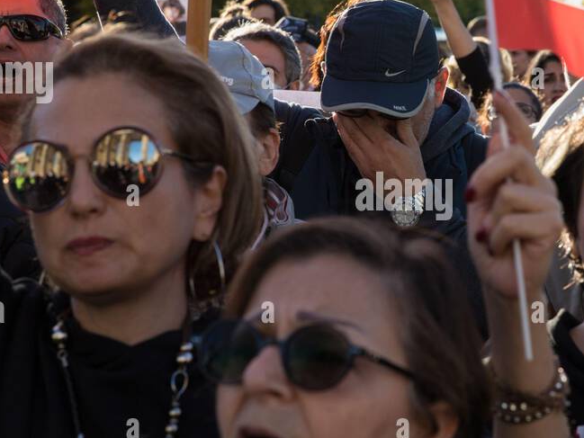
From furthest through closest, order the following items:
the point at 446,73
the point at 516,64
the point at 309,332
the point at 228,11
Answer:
1. the point at 516,64
2. the point at 228,11
3. the point at 446,73
4. the point at 309,332

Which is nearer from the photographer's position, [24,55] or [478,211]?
[478,211]

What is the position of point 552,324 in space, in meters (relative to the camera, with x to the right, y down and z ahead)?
(0.59, 0.24, 3.15)

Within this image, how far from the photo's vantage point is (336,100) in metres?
4.47

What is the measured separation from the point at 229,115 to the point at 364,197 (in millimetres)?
1853

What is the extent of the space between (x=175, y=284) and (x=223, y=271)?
0.11 metres

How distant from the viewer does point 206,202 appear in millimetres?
2682

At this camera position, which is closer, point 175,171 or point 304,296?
point 304,296

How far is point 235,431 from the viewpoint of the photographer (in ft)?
6.94

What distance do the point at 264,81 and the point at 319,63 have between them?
118 cm

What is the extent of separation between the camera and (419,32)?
460 cm

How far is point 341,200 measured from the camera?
4612 mm

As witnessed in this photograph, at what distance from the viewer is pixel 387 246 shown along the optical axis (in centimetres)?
229

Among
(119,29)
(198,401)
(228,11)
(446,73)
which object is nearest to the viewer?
(198,401)

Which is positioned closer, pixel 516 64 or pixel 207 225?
pixel 207 225

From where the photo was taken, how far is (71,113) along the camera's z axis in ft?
8.31

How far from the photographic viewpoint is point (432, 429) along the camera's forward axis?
2.22m

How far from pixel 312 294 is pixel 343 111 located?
2.39 metres

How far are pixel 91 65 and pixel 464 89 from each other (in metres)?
7.26

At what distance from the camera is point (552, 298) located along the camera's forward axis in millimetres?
3758

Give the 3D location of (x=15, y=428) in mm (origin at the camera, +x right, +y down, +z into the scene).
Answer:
(-473, 360, 2443)

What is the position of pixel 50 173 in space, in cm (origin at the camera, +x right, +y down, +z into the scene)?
(-42, -8, 246)

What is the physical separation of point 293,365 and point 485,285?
43 cm
